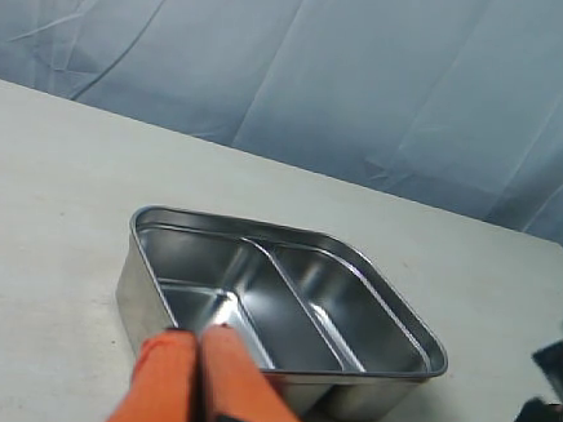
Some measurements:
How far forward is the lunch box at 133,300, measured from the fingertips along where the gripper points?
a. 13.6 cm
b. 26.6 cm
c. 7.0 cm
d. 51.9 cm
b
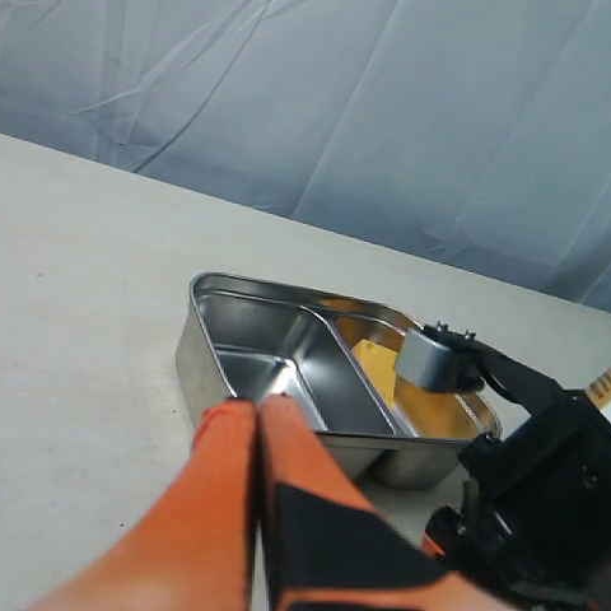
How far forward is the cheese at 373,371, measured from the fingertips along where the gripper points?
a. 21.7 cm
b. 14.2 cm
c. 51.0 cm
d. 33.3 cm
d
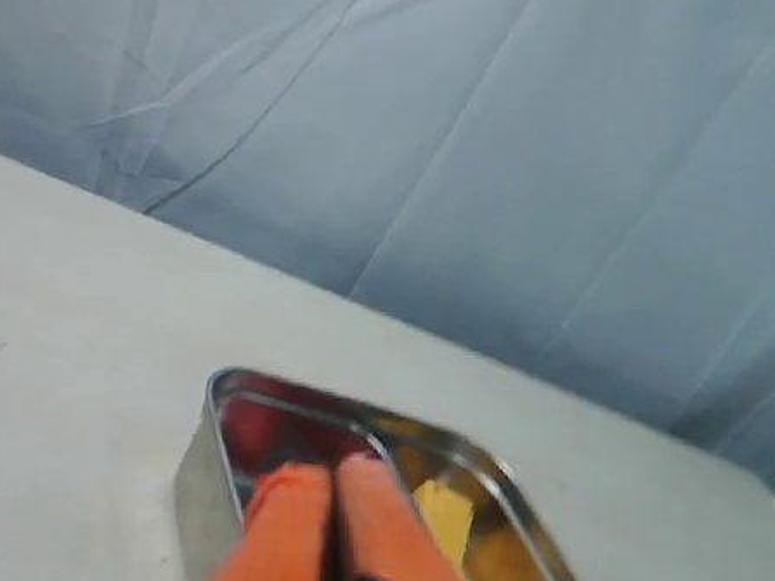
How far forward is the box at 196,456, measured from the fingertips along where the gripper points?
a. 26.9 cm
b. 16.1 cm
a
